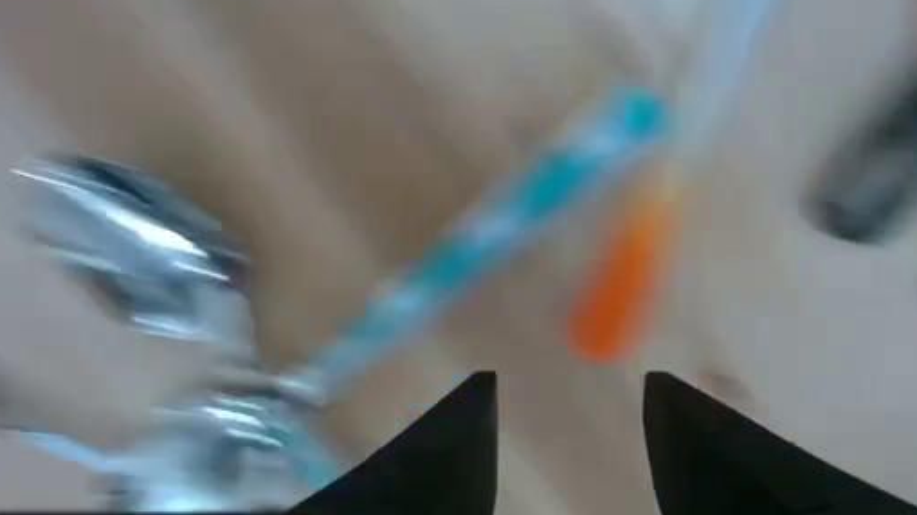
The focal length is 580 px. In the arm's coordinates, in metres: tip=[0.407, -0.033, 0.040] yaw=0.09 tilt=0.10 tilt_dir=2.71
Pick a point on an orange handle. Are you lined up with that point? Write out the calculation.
Orange handle: pixel (617, 296)
Spot straight below the gripper: (572, 324)
Error right in the picture: about 0.011 m
Error up in the picture: about 0.007 m
Picture right, in the arm's axes = (cos(yaw), sin(yaw)) = (cos(0.09), sin(0.09)) = (0.996, 0.090)
Picture up, in the arm's axes = (-sin(yaw), cos(yaw)) = (-0.090, 0.996)
Move = error right * picture right + error up * picture up = 0.011 * (0.996, 0.090) + 0.007 * (-0.090, 0.996) = (0.010, 0.008) m
New position = tip + move = (0.407, -0.033) + (0.010, 0.008) = (0.417, -0.025) m
Length of the move = sqrt(0.010^2 + 0.008^2) = 0.013 m
Lined up (within 0.02 m)? 0.013 < 0.02, so yes
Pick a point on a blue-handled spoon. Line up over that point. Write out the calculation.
Blue-handled spoon: pixel (528, 224)
Spot straight below the gripper: (572, 324)
Error right in the picture: about -0.011 m
Error up in the picture: about 0.026 m
Picture right, in the arm's axes = (cos(yaw), sin(yaw)) = (cos(0.09), sin(0.09)) = (0.996, 0.090)
Picture up, in the arm's axes = (-sin(yaw), cos(yaw)) = (-0.090, 0.996)
Move = error right * picture right + error up * picture up = -0.011 * (0.996, 0.090) + 0.026 * (-0.090, 0.996) = (-0.013, 0.025) m
New position = tip + move = (0.407, -0.033) + (-0.013, 0.025) = (0.394, -0.008) m
Length of the move = sqrt((-0.013)^2 + 0.025^2) = 0.028 m
Lined up to begin with (within 0.02 m)? 0.028 >= 0.02, so no
